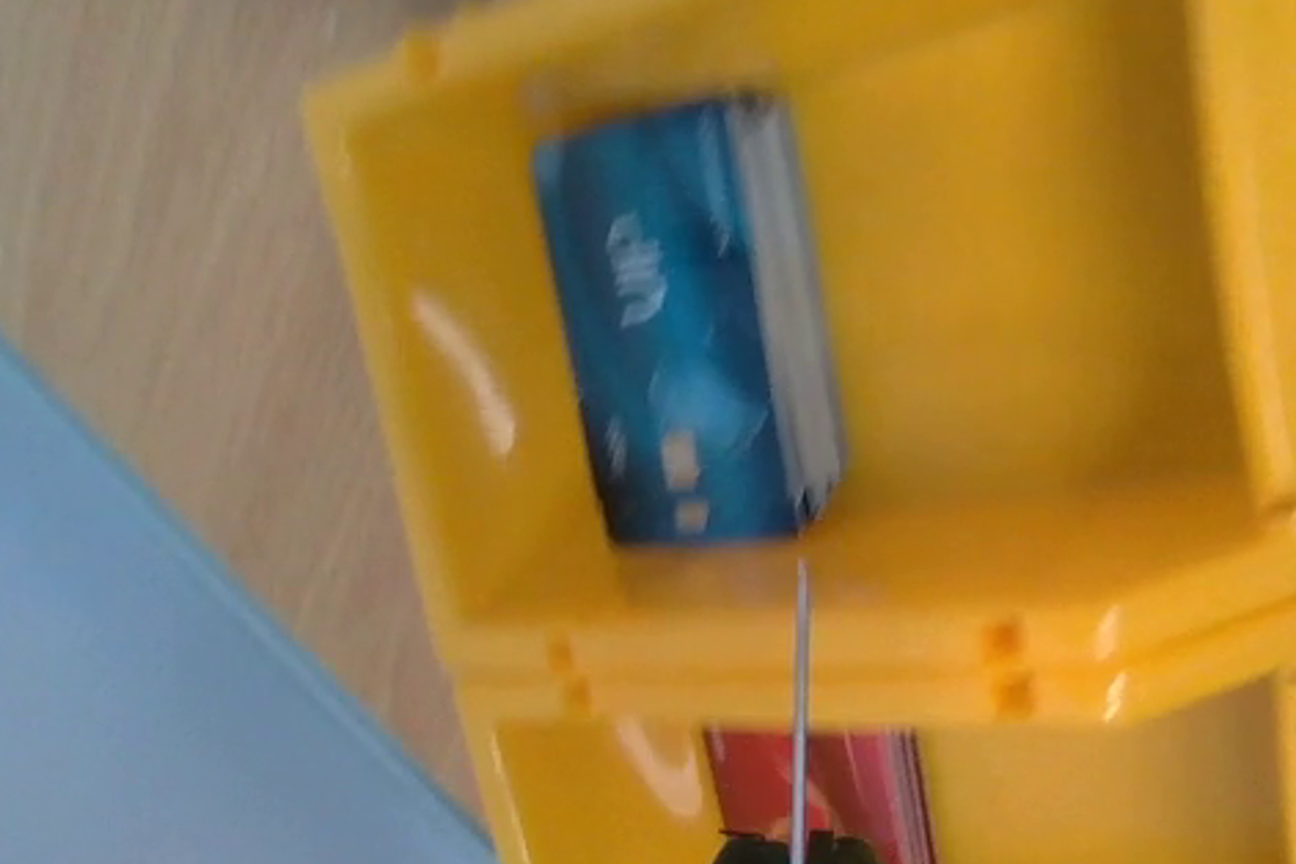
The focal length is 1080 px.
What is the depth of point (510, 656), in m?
0.215
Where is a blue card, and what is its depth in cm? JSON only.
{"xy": [683, 315], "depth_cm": 23.2}
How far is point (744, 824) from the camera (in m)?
0.277
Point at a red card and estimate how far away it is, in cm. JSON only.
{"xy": [854, 810], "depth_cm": 26.3}
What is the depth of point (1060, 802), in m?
0.250
